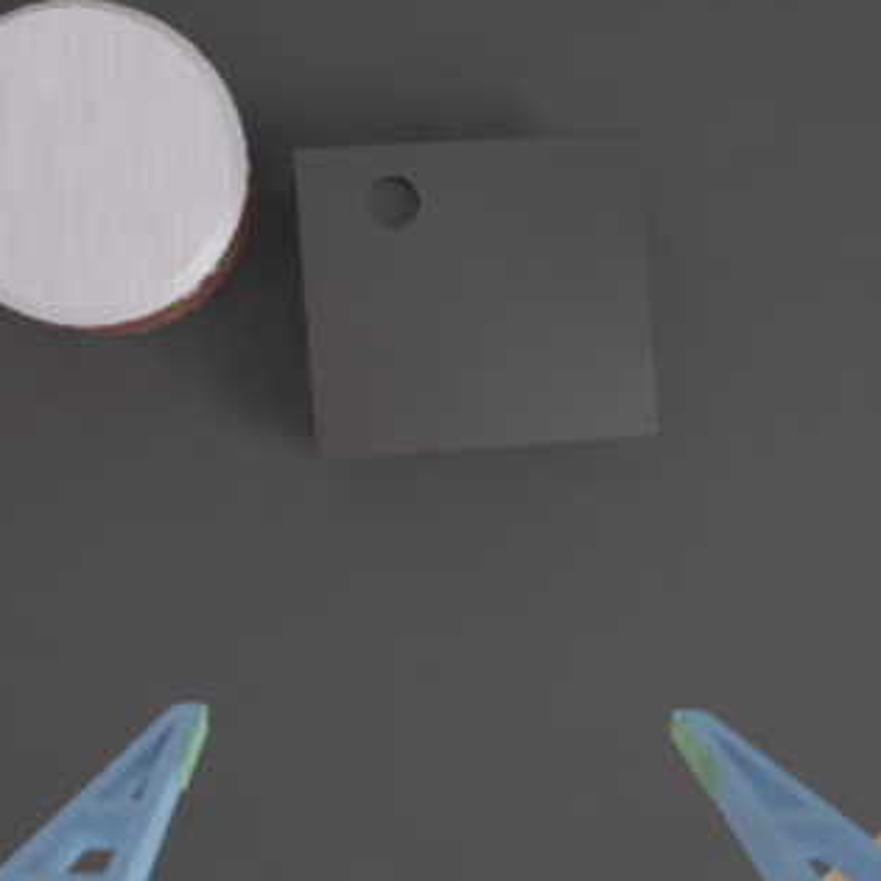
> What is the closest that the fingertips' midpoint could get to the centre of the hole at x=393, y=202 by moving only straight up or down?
101 mm
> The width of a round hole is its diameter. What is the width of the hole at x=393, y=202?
14 mm
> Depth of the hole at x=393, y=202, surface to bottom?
5 mm
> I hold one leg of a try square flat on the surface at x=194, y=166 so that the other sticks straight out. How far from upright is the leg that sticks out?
0 degrees
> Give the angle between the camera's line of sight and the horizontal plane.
80 degrees
